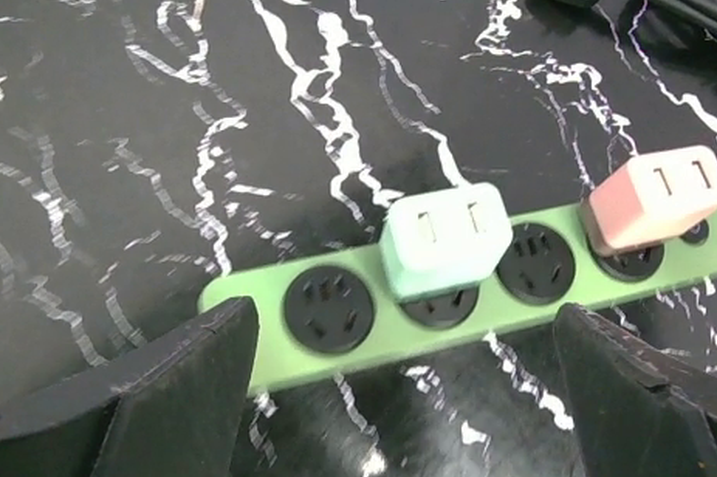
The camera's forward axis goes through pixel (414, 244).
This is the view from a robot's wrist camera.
- Could you estimate how far the long green power strip is from the gripper's fingertips in each direction? Please give signed x, y, z in inches, where the axes are x forward, y left, z up.
= [3.2, 1.9, -1.0]
